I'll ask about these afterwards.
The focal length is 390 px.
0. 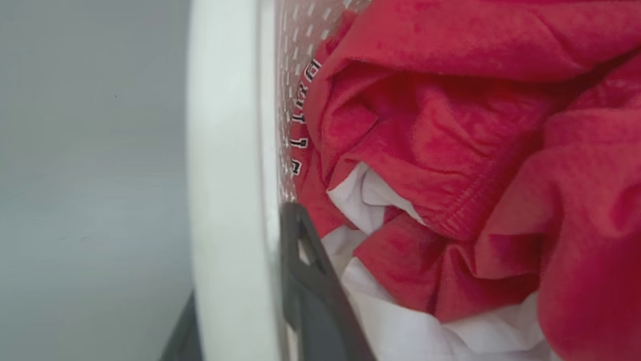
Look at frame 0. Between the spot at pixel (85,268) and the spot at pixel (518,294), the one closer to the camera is the spot at pixel (518,294).
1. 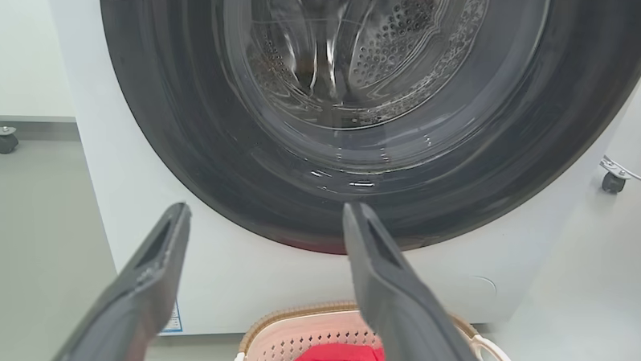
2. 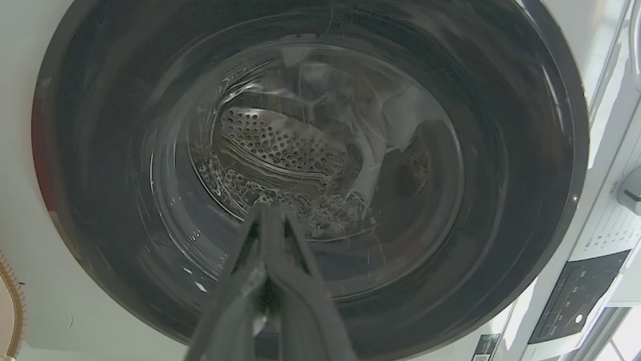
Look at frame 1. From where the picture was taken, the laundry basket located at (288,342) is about four hundred ninety-three millimetres away.
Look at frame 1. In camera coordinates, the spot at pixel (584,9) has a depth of three hundred seventy-three millimetres.
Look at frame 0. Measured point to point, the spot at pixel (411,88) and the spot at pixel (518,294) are ninety-eight millimetres apart.
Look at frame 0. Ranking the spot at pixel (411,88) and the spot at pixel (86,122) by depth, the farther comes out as the spot at pixel (86,122).
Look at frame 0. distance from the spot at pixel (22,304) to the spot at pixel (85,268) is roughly sixty-three millimetres
